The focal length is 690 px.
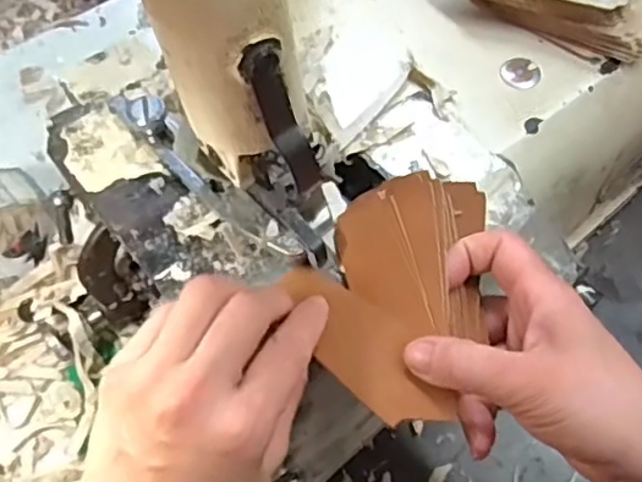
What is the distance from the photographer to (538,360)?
269 mm

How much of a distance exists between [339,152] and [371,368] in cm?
12.9

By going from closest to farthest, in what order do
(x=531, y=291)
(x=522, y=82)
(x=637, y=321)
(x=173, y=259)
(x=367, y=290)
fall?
(x=531, y=291) < (x=367, y=290) < (x=173, y=259) < (x=522, y=82) < (x=637, y=321)

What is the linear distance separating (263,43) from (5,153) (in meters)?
0.402

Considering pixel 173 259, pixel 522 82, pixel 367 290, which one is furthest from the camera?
pixel 522 82

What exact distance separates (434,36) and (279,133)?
0.641ft

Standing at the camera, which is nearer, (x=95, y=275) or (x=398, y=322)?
(x=398, y=322)

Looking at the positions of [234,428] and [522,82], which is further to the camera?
[522,82]

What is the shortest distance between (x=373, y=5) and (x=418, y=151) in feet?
0.387

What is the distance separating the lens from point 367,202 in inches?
13.58

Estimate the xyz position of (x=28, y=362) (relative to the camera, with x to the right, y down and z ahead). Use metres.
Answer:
(-0.187, 0.078, 0.477)

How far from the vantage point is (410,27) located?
1.403 feet

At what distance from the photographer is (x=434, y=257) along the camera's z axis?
31.7 centimetres

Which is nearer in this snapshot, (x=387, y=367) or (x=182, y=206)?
(x=387, y=367)

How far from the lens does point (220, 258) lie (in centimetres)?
35.7

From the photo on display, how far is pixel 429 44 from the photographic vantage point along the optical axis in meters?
0.421

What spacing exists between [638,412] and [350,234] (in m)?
0.157

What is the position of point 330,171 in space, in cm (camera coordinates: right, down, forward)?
(0.6, -3.8, 37.7)

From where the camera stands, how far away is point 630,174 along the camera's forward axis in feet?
1.585

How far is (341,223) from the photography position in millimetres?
351

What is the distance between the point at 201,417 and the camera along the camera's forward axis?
10.18 inches

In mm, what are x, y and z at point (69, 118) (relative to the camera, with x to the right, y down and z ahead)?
(-141, -70, 408)

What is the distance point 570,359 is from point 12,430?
1.179ft
